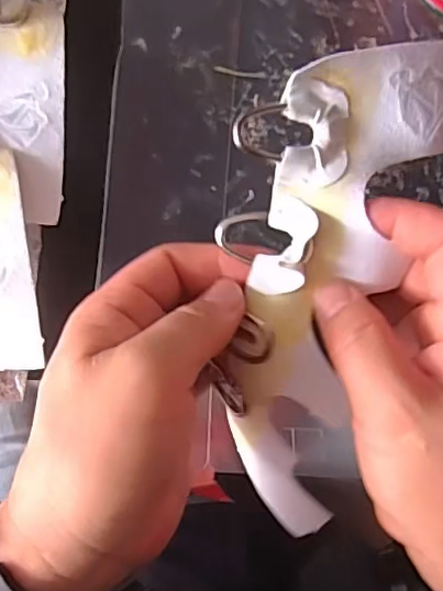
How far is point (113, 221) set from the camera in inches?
10.79

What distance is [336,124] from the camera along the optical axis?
218 millimetres

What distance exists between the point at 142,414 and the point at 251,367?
2.77 inches

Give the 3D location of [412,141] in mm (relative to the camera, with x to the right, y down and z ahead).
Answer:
(66, -52, 224)

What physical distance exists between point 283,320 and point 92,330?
7.0 cm

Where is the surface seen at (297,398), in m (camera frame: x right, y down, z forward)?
(0.028, 0.038, 0.225)

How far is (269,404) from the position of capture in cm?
23.4

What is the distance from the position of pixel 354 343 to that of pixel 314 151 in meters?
0.066

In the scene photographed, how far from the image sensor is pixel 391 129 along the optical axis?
0.730 ft

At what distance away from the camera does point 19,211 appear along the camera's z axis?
0.868 ft

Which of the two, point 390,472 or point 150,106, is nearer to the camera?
point 390,472

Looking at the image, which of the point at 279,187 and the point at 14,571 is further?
the point at 279,187

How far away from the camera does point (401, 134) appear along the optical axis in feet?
0.732

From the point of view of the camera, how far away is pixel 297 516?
24.9cm

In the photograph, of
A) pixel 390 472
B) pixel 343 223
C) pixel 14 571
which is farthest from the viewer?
pixel 343 223

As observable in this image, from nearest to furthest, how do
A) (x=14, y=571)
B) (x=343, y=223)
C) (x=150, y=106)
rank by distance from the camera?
(x=14, y=571) → (x=343, y=223) → (x=150, y=106)

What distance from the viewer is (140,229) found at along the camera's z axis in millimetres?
277

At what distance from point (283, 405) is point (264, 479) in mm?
43

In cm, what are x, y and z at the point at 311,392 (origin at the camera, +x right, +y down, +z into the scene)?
(3.2, 3.6, 22.3)

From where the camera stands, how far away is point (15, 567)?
6.56 inches

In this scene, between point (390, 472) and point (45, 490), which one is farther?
point (390, 472)

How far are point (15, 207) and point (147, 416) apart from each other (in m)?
0.134

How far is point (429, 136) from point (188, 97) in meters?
0.115
